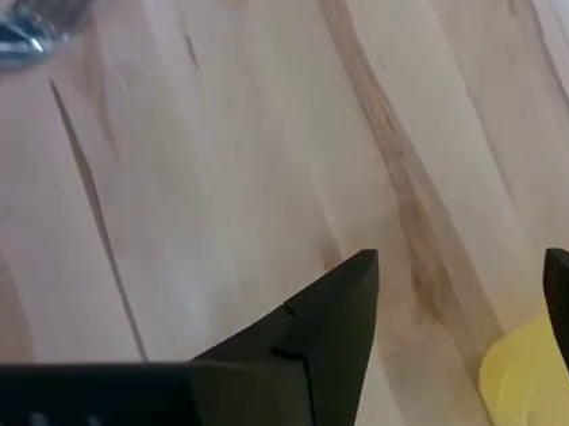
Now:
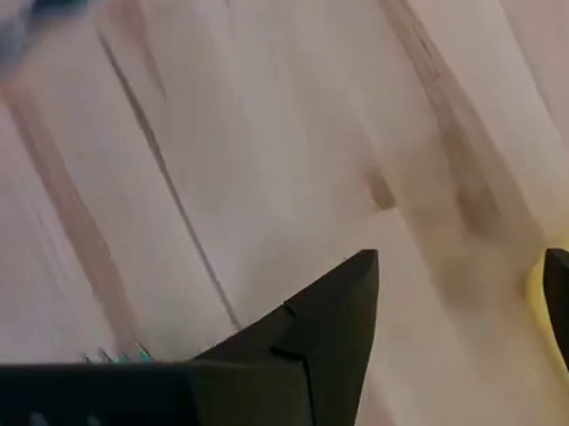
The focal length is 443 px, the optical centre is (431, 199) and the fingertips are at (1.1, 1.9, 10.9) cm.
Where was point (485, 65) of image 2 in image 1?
[449, 145]
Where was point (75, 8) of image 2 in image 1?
[29, 50]
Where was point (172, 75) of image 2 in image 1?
[126, 130]
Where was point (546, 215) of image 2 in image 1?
[501, 303]
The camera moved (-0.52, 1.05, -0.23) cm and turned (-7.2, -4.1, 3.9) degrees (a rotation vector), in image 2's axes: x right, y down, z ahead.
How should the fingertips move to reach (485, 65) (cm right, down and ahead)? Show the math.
Match in image 1: (449, 145)
Lens distortion: small
With the camera's turn undone = (449, 145) rotated by (7.2, 4.1, -3.9) degrees = (476, 85)
Disparity in y = 85 - 65 = 20 px
Pixels from centre = 85 - 199 = -114 px
Depth = (focal length · move down - pixels from centre · move ahead) / disparity = (443 · 1.05 - (-114) · (-0.23)) / 20 = (465.15 - 26.22) / 20 = 438.93 / 20 = 21.9 cm
Right of the camera = (x - centre x) · depth / focal length = (485 - 431) · 21.9 / 443 = 2.7 cm
Down from the camera = (y - centre y) · depth / focal length = (65 - 199) · 21.9 / 443 = -6.6 cm
From the fingertips = (right, down, depth) - fingertips = (2.7, -6.6, 21.9) - (1.1, 1.9, 10.9) = (1.6, -8.5, 11.0) cm
Between the fingers? no
